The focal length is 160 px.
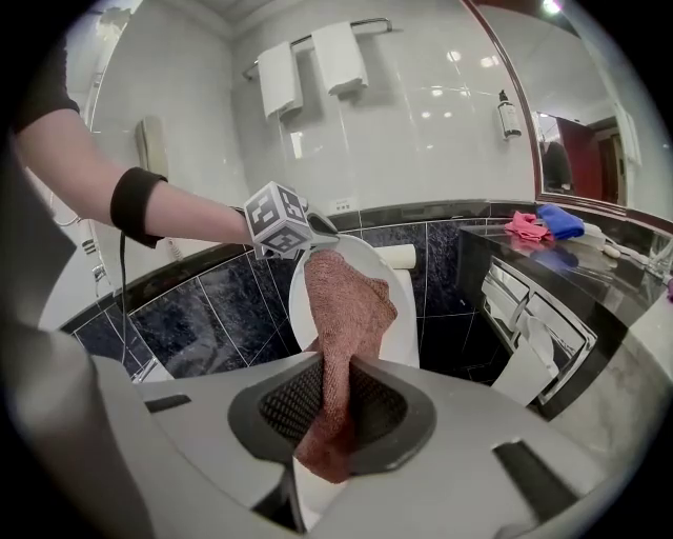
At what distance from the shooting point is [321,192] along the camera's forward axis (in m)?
0.530

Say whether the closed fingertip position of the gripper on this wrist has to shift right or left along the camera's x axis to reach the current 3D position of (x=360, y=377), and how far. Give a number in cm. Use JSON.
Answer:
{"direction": "right", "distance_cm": 2.0}

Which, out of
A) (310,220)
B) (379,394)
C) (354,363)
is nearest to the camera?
(379,394)

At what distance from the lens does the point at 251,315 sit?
0.599 m

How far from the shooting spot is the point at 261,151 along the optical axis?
506 millimetres

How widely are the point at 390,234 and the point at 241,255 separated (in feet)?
1.878

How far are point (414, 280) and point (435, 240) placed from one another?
0.554 feet

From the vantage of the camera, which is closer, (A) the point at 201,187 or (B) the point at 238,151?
(A) the point at 201,187

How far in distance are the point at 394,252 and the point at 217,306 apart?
62.0cm

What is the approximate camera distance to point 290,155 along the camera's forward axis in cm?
49.4

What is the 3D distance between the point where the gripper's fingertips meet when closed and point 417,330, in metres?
0.701

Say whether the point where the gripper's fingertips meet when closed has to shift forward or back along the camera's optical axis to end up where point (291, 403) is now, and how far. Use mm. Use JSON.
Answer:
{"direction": "back", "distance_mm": 39}

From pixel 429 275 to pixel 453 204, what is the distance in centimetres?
26.6

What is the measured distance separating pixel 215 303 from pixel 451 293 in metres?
0.871

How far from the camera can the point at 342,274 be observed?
117 millimetres

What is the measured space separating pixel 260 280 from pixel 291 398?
26.72 inches

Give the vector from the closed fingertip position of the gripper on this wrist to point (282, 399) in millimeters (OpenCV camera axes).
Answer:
(-19, 6, -45)

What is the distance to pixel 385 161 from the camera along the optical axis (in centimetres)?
43.9

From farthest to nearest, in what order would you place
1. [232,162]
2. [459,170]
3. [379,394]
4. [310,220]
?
[232,162] → [459,170] → [310,220] → [379,394]

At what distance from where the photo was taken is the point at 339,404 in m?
0.087

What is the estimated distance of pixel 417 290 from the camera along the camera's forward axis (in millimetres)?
588

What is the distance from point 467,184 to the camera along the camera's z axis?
39.4 centimetres

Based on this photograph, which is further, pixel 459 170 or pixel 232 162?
pixel 232 162

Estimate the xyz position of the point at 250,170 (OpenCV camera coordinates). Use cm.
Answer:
(-36.7, -43.7, 55.0)

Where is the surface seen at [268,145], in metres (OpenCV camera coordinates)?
(-0.271, -0.500, 0.492)

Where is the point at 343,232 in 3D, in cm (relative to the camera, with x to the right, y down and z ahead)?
(1.9, -15.3, 57.1)

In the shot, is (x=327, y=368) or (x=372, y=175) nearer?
(x=327, y=368)
